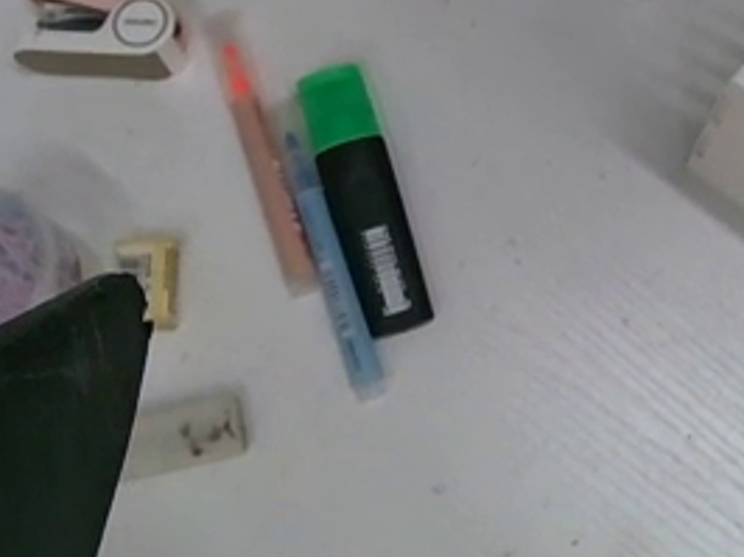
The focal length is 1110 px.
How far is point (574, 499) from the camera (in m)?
0.39
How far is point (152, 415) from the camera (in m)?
0.40
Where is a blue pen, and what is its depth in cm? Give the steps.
Location: (311, 205)
Opposite edges: (285, 133), (373, 396)
Apparent size = sqrt((373 - 285)^2 + (396 - 133)^2) = 277 px
Real size ≈ 10.6 cm
Depth = focal length * real size / apparent size = 1110 * 10.6 / 277 = 42.5 cm
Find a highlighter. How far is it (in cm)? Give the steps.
Location: (348, 144)
Opposite edges: (325, 72), (404, 329)
Apparent size = sqrt((404 - 325)^2 + (329 - 72)^2) = 269 px
Real size ≈ 10.3 cm
Depth = focal length * real size / apparent size = 1110 * 10.3 / 269 = 42.5 cm
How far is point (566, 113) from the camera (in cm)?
43.7
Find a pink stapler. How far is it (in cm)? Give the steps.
Location: (107, 23)
Opposite edges: (38, 11), (185, 43)
Apparent size = sqrt((185 - 38)^2 + (43 - 11)^2) = 150 px
Real size ≈ 6.1 cm
Depth = focal length * real size / apparent size = 1110 * 6.1 / 150 = 45.1 cm
